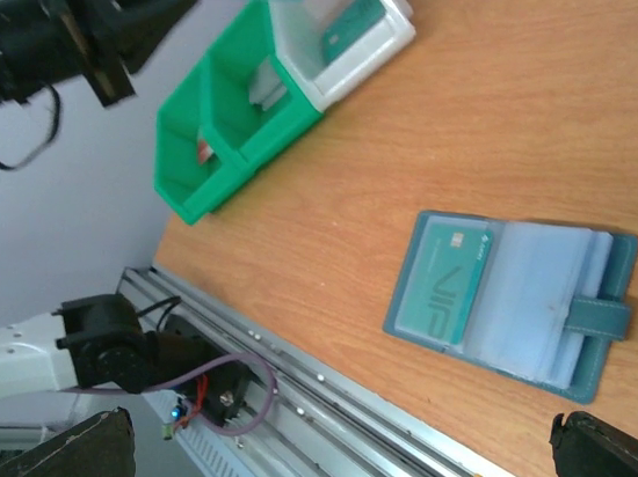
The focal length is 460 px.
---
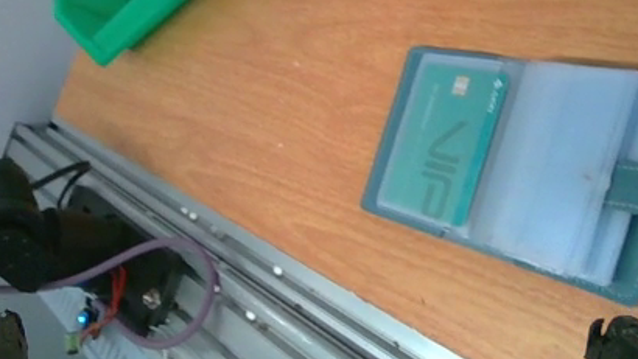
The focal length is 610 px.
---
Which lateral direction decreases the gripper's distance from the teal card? right
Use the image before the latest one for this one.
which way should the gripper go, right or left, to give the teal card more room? left
